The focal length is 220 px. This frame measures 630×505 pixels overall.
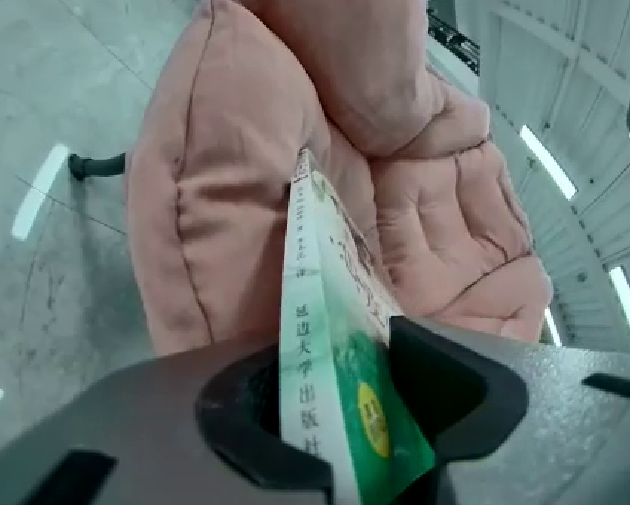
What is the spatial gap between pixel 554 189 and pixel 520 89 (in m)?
1.665

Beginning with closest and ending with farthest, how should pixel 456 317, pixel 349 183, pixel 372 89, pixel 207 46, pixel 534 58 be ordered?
pixel 207 46 → pixel 372 89 → pixel 349 183 → pixel 456 317 → pixel 534 58

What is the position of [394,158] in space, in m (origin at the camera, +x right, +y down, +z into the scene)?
(0.167, -0.201, 0.430)

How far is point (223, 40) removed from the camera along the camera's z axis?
0.091m

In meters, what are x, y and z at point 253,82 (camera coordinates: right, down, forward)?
(-0.039, -0.094, 0.106)

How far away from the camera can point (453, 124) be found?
1.303 feet

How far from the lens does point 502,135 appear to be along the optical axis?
2870 mm

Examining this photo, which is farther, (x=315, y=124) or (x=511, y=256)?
(x=511, y=256)

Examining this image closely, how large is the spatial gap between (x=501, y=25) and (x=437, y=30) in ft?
7.394

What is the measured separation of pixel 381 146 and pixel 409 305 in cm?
30.7

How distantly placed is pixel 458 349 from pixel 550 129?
3909 millimetres

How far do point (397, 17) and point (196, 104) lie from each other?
18.0 cm

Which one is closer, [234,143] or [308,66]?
[234,143]

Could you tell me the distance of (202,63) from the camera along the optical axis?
0.092 meters

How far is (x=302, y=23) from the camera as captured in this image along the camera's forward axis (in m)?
0.113

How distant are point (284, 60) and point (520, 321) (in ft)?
1.924

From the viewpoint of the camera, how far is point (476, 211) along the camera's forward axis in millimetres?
483

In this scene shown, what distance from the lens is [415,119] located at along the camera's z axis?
30.2 centimetres

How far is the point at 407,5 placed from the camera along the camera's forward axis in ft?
0.363

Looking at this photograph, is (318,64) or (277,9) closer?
(277,9)

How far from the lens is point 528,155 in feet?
7.927

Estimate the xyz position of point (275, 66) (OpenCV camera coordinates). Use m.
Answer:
(-0.030, -0.114, 0.113)

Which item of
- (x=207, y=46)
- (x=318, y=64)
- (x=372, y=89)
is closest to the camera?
(x=207, y=46)
